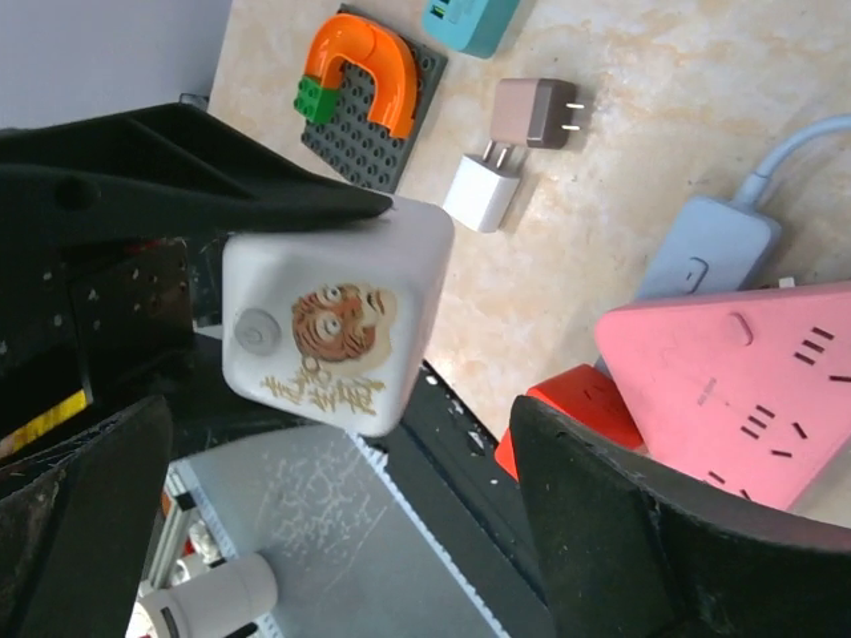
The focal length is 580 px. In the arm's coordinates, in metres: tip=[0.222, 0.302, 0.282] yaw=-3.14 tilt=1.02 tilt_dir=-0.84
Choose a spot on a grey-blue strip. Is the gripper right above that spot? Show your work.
Grey-blue strip: at (704, 245)
Where the gripper would land: (380, 391)
Gap right in the image ≈ 0.011 m
Gap up in the image ≈ 0.035 m
Image right, in the arm's axes = (cos(yaw), sin(yaw)) = (cos(-3.14), sin(-3.14)) = (-1.000, -0.002)
Image up, in the arm's axes = (-sin(yaw), cos(yaw)) = (0.002, -1.000)
Move = gap right × image right + gap up × image up = 0.011 × (-1.000, -0.002) + 0.035 × (0.002, -1.000) = (-0.011, -0.035) m
Goal = tip + move = (0.222, 0.302) + (-0.011, -0.035) = (0.211, 0.267) m
Distance to move = √((-0.011)² + (-0.035)²) = 0.037 m
Lined up (within 0.02 m)? 0.037 ≥ 0.02, so no
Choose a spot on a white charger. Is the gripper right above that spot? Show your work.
White charger: at (480, 193)
Where the gripper would land: (380, 391)
Gap right in the image ≈ -0.132 m (as if seen from straight overhead; perspective puts the point's pixel right of the landing spot)
Gap up in the image ≈ 0.064 m
Image right, in the arm's axes = (cos(yaw), sin(yaw)) = (cos(-3.14), sin(-3.14)) = (-1.000, -0.002)
Image up, in the arm's axes = (-sin(yaw), cos(yaw)) = (0.002, -1.000)
Move = gap right × image right + gap up × image up = -0.132 × (-1.000, -0.002) + 0.064 × (0.002, -1.000) = (0.132, -0.064) m
Goal = tip + move = (0.222, 0.302) + (0.132, -0.064) = (0.354, 0.238) m
Distance to move = √(0.132² + (-0.064)²) = 0.147 m
Lined up (within 0.02 m)? 0.147 ≥ 0.02, so no
